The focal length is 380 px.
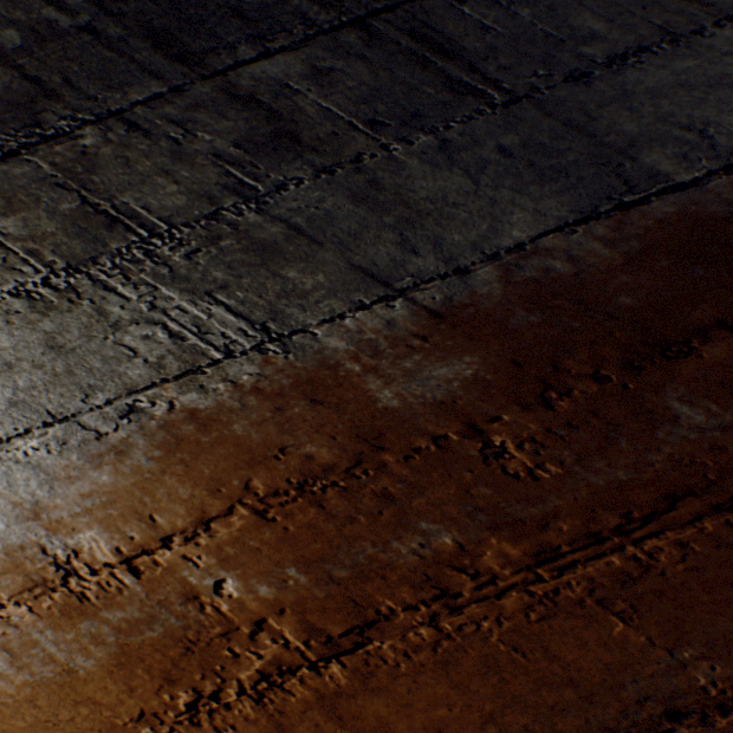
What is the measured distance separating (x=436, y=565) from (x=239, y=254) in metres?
0.66

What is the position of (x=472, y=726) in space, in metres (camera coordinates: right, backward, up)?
(0.17, -0.61, -0.57)

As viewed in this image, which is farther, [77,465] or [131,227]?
[131,227]

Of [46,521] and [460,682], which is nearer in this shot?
[460,682]

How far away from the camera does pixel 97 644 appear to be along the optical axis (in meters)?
0.65

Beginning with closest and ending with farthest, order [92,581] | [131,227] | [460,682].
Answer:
1. [460,682]
2. [92,581]
3. [131,227]

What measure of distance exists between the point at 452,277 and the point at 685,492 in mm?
529

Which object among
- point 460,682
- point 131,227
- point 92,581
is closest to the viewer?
point 460,682

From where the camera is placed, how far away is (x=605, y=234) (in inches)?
27.1

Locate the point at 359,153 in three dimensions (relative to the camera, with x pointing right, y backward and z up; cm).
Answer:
(-1, -73, 41)

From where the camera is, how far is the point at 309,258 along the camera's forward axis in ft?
2.34

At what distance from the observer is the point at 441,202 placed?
71 cm

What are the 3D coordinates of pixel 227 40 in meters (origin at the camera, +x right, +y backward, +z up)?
(-0.27, -0.74, 0.64)

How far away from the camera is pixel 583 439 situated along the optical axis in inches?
25.6

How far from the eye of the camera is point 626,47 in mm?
726

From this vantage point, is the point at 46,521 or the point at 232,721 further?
the point at 46,521

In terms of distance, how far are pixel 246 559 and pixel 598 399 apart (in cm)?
67

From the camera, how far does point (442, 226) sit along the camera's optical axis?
705mm

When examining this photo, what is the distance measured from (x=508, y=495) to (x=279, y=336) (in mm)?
491

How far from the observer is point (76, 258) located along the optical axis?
736mm

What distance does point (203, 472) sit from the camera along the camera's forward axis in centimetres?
68

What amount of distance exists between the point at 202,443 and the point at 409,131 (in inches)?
27.8

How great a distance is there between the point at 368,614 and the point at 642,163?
94cm
